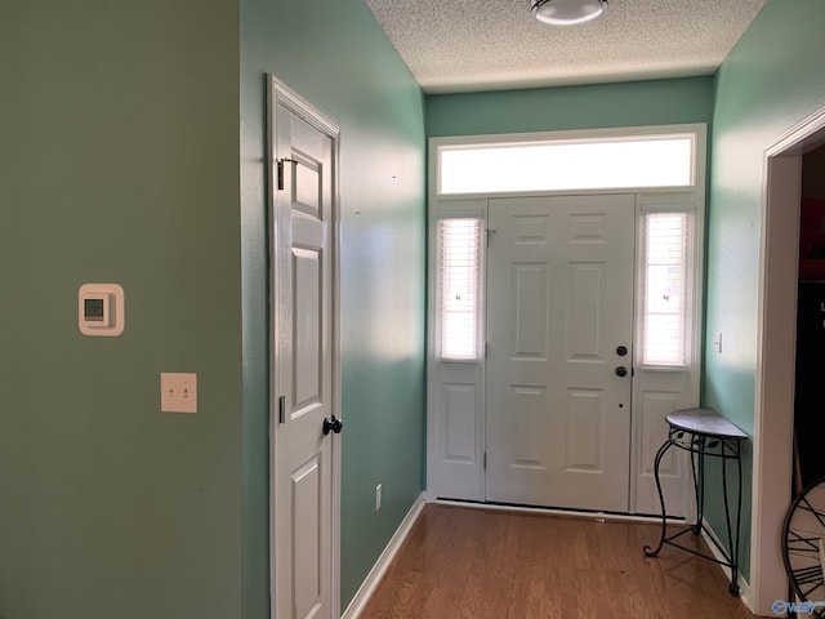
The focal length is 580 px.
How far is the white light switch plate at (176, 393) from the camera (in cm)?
160.4
